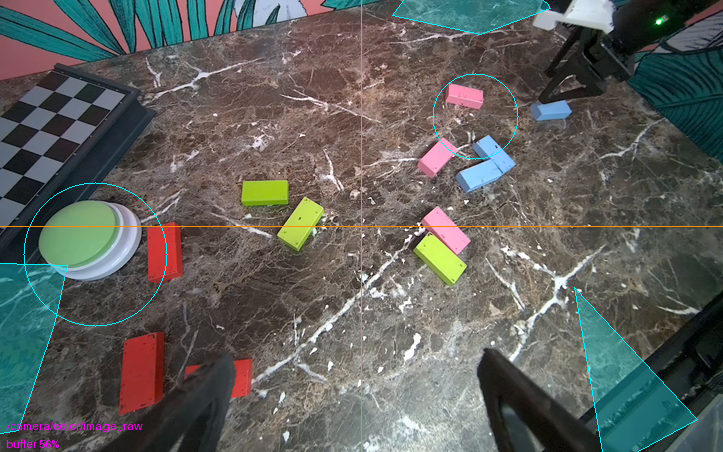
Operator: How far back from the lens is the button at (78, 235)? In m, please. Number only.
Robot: 0.269
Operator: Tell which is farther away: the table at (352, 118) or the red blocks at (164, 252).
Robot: table
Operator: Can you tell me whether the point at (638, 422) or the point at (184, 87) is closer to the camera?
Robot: point at (638, 422)
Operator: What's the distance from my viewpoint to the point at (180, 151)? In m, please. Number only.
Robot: 0.358
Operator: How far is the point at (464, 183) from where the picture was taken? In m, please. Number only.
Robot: 0.369
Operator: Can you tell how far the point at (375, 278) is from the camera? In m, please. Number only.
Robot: 0.314
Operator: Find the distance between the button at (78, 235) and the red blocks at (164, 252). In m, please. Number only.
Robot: 0.082
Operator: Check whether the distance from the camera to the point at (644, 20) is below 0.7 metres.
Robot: yes
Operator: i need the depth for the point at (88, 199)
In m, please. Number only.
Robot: 0.323
